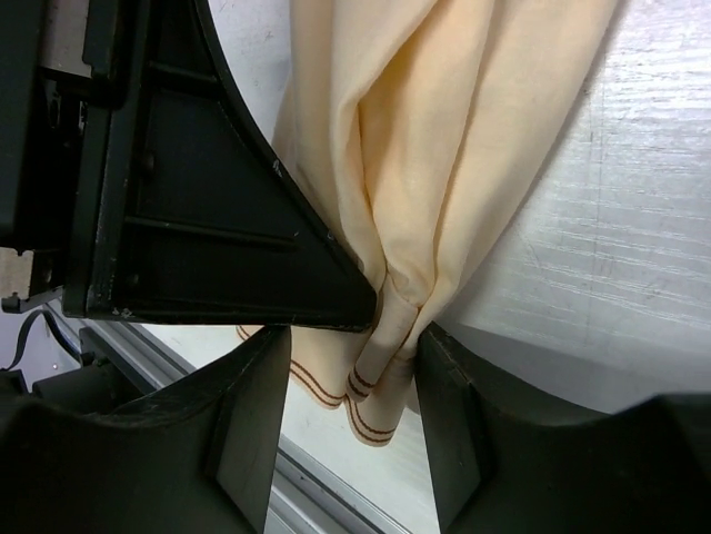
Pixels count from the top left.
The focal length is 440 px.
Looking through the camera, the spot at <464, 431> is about 3.2 inches away.
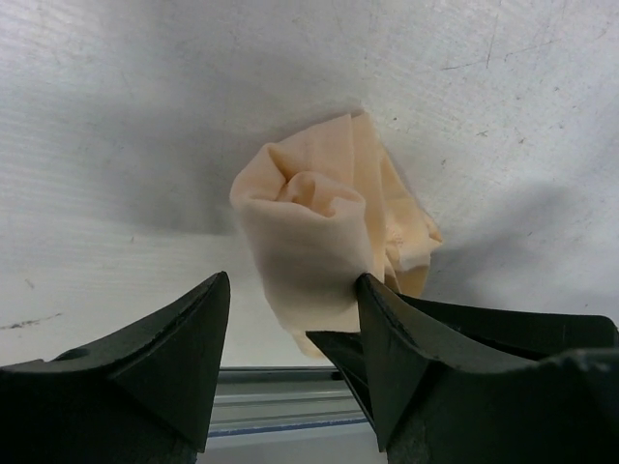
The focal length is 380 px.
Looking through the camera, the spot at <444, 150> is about 6.6 inches away.
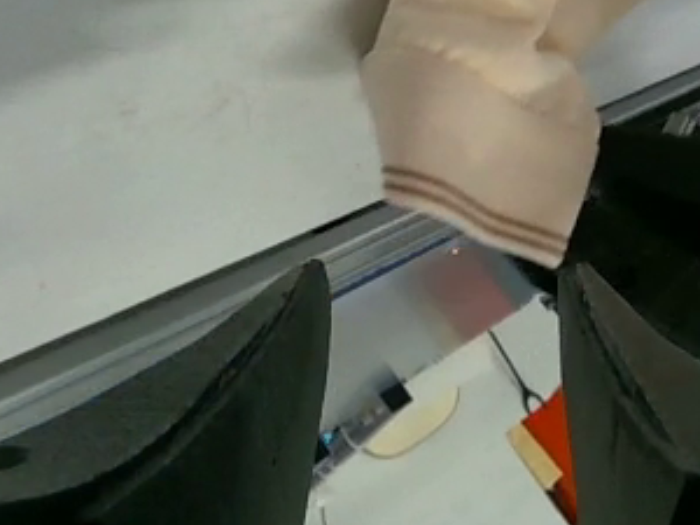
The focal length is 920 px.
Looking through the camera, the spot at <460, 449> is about 113.2 inches away.
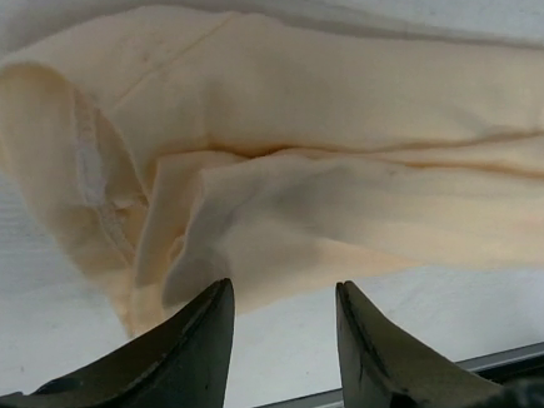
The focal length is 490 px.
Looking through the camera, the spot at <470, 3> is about 4.7 inches away.
